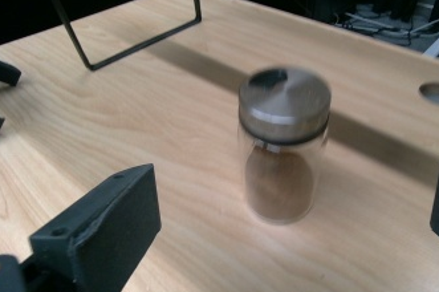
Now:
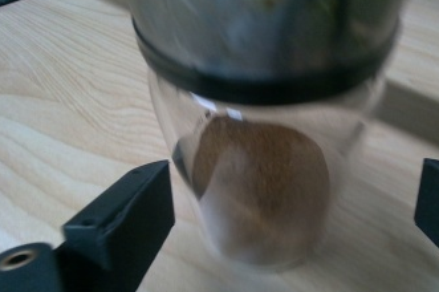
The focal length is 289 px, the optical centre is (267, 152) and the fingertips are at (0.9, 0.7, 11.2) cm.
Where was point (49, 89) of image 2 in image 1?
[147, 125]
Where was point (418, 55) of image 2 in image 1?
[378, 103]
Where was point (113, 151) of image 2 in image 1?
[191, 163]
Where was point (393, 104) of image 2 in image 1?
[356, 136]
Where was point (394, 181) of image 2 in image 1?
[352, 181]
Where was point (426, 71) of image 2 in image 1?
[381, 114]
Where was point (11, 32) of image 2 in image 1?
[113, 86]
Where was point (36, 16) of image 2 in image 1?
[126, 75]
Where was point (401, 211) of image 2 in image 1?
[353, 197]
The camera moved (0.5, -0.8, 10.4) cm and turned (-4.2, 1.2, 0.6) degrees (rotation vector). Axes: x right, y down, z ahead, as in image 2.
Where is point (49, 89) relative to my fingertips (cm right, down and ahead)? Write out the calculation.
Same point in image 1: (147, 125)
Lens distortion: small
Corrected for the turn = (147, 125) rotated by (4.2, -1.2, -0.6) degrees = (138, 104)
Shift in x = 138 - 49 = 89 px
Pixels from centre = 138 - 267 = -129 px
Depth = (focal length * move right - pixels from centre * move ahead) / shift = (289 * 0.5 - (-129) * 10.4) / 89 = (144.5 - (-1341.6)) / 89 = 1486.1 / 89 = 16.7 cm
Right of the camera = (x - centre x) * depth / focal length = (49 - 267) * 16.7 / 289 = -12.6 cm
Down from the camera = (y - centre y) * depth / focal length = (89 - 152) * 16.7 / 289 = -3.6 cm
Offset = (right, down, depth) - fingertips = (-12.6, -3.6, 16.7) - (0.9, 0.7, 11.2) = (-13.5, -4.3, 5.5) cm
Would closing now pinch that exact spot? no
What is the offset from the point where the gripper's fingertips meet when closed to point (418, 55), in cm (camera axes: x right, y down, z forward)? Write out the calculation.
Same point in image 1: (378, 103)
Lens distortion: small
Corrected for the turn = (378, 103) rotated by (4.2, -1.2, -0.6) degrees = (372, 80)
Shift in x = 372 - 418 = -46 px
Pixels from centre = 372 - 267 = 105 px
Depth = (focal length * move right - pixels from centre * move ahead) / shift = (289 * 0.5 - 105 * 10.4) / (-46) = (144.5 - 1092) / (-46) = -947.5 / (-46) = 20.6 cm
Right of the camera ~ 10.9 cm
Down from the camera ~ -7.0 cm
Offset = (right, down, depth) - fingertips = (10.9, -7.0, 20.6) - (0.9, 0.7, 11.2) = (10.0, -7.7, 9.4) cm
Would closing now pinch that exact spot? no
